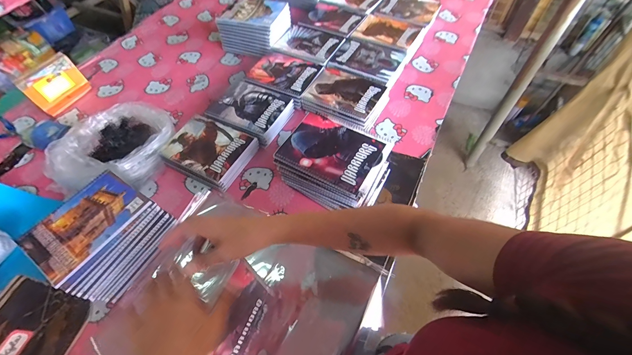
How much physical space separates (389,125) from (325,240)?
0.52 meters

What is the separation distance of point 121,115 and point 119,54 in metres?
0.43

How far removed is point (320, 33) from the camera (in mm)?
1027

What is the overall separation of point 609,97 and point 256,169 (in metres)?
1.67

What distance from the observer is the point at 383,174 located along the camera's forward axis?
0.73m

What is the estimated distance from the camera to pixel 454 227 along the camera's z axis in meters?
0.37

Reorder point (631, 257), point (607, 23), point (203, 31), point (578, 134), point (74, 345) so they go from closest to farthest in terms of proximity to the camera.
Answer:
point (631, 257), point (74, 345), point (203, 31), point (578, 134), point (607, 23)

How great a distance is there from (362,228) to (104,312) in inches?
22.16

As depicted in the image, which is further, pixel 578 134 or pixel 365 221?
pixel 578 134

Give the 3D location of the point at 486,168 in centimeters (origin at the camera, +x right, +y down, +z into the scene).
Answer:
(115.9, -6.3, 197.5)

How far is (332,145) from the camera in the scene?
0.64m

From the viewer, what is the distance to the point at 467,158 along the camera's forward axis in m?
2.07

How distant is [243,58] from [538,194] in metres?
1.61

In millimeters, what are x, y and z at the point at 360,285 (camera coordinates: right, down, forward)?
(117, 289, 775)

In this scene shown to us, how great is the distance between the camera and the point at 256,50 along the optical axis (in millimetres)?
1007

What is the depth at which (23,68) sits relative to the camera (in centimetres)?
183.0

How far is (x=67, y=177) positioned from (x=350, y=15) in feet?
3.32

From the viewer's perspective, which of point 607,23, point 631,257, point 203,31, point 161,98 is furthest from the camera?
point 607,23

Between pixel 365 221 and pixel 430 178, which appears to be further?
pixel 430 178

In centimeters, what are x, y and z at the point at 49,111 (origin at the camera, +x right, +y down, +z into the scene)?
(-84.7, -21.0, 92.4)

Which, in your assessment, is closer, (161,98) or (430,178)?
(161,98)

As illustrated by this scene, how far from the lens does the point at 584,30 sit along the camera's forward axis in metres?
1.98

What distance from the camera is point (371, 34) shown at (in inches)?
40.04
